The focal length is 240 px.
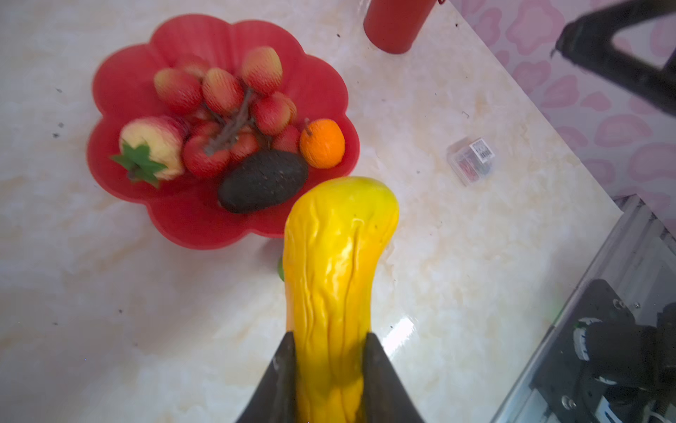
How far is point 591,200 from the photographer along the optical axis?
1.331 ft

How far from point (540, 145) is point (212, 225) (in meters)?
0.530

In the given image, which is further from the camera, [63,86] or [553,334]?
[553,334]

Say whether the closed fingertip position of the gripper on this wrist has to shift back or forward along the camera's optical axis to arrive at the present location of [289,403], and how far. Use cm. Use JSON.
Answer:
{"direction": "back", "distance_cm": 2.1}

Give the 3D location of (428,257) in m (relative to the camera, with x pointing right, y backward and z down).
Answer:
(0.124, -0.301, 0.056)

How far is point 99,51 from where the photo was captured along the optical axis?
276 mm

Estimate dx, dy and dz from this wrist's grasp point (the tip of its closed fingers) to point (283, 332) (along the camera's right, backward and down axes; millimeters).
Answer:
(-46, -143, 63)

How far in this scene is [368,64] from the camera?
1.226 feet

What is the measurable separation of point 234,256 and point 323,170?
0.417ft

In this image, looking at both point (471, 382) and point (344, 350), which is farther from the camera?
point (471, 382)

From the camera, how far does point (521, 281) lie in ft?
1.062

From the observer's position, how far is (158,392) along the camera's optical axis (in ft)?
0.663

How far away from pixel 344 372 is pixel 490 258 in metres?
0.323

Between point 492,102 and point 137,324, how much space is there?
1.878 ft

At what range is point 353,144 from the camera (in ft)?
0.862

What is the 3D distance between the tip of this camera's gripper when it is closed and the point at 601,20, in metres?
0.169

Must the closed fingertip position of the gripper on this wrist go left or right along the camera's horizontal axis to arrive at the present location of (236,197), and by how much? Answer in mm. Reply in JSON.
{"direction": "left", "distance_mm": 87}

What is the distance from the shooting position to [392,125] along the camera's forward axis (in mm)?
349

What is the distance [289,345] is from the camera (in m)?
0.085

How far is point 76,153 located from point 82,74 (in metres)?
0.093

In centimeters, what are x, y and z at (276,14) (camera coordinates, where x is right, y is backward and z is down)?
(-8.1, -35.8, -27.8)

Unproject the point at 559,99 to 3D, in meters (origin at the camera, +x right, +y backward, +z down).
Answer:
(0.452, -0.465, -0.205)

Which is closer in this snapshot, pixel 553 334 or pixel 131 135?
pixel 131 135

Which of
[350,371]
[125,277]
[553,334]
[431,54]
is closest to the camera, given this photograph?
[350,371]

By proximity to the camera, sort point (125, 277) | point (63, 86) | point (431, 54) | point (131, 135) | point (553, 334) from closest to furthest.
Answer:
point (131, 135)
point (125, 277)
point (63, 86)
point (553, 334)
point (431, 54)

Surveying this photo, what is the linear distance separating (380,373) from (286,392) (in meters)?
0.028

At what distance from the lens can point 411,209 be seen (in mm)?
315
